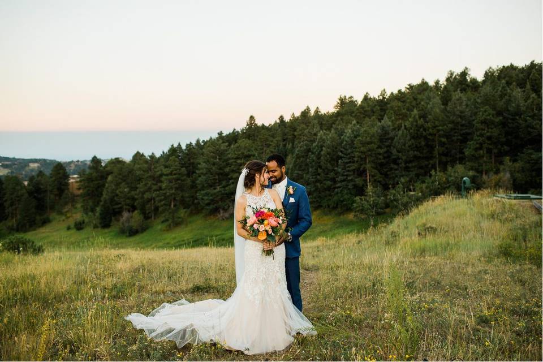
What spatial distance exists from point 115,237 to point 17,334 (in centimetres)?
6011

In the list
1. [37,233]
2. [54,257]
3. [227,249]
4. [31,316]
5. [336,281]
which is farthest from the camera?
[37,233]

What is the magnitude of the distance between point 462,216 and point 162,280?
40.6 feet

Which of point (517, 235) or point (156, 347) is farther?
point (517, 235)

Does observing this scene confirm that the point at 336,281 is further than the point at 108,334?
Yes

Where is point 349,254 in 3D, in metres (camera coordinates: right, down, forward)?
(2.22, 2.10, 11.18)

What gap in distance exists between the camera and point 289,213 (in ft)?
18.7

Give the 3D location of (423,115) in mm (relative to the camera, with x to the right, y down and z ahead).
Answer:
(25765, -11179, 66562)

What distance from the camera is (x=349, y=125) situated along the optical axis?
6334cm

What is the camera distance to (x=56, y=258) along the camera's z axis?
10156mm

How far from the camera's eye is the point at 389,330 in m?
4.98

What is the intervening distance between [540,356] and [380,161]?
50.8 metres

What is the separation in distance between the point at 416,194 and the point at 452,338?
35358 millimetres

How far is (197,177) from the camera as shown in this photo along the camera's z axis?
69375mm

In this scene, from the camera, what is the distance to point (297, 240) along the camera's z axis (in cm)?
592

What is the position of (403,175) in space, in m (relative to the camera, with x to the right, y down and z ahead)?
(17.82, -0.73, 52.94)

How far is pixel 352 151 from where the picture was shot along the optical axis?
5572cm

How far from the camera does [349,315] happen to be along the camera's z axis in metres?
5.98

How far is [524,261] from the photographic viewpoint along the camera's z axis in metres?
9.58

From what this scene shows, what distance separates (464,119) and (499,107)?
4529 mm

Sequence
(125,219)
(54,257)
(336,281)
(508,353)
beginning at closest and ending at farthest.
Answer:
1. (508,353)
2. (336,281)
3. (54,257)
4. (125,219)

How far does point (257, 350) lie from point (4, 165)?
81.9 feet

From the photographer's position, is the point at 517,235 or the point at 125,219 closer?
the point at 517,235
